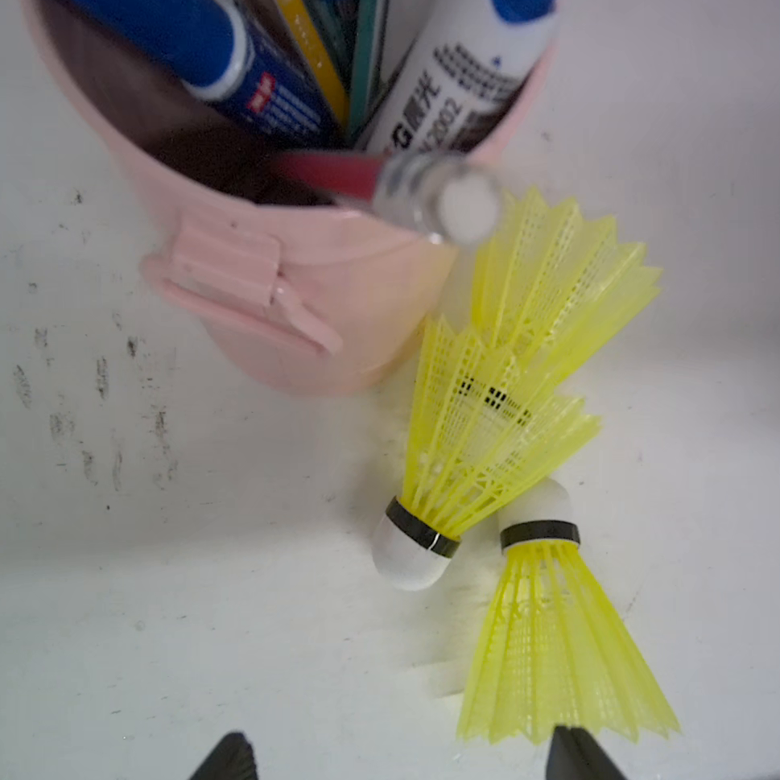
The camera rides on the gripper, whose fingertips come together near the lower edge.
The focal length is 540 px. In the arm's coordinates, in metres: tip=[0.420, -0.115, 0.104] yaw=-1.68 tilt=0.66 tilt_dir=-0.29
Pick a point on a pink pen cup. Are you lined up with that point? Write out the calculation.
Pink pen cup: at (308, 286)
Spot straight below the gripper: (373, 657)
Error right in the picture ≈ -0.020 m
Error up in the picture ≈ 0.082 m
Picture right, in the arm's axes = (cos(yaw), sin(yaw)) = (cos(-1.68), sin(-1.68)) = (-0.109, -0.994)
Picture up, in the arm's axes = (-sin(yaw), cos(yaw)) = (0.994, -0.109)
Move = error right * picture right + error up * picture up = -0.020 * (-0.109, -0.994) + 0.082 * (0.994, -0.109) = (0.084, 0.011) m
New position = tip + move = (0.420, -0.115) + (0.084, 0.011) = (0.504, -0.104) m
Length of the move = sqrt(0.084^2 + 0.011^2) = 0.085 m
Lined up (within 0.02 m)? 0.085 >= 0.02, so no
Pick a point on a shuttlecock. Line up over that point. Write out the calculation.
Shuttlecock: at (560, 669)
Spot straight below the gripper: (373, 657)
Error right in the picture ≈ 0.055 m
Error up in the picture ≈ 0.000 m
Picture right, in the arm's axes = (cos(yaw), sin(yaw)) = (cos(-1.68), sin(-1.68)) = (-0.109, -0.994)
Picture up, in the arm's axes = (-sin(yaw), cos(yaw)) = (0.994, -0.109)
Move = error right * picture right + error up * picture up = 0.055 * (-0.109, -0.994) + 0.000 * (0.994, -0.109) = (-0.006, -0.055) m
New position = tip + move = (0.420, -0.115) + (-0.006, -0.055) = (0.414, -0.170) m
Length of the move = sqrt((-0.006)^2 + (-0.055)^2) = 0.055 m
Already lined up (within 0.02 m)? 0.055 >= 0.02, so no
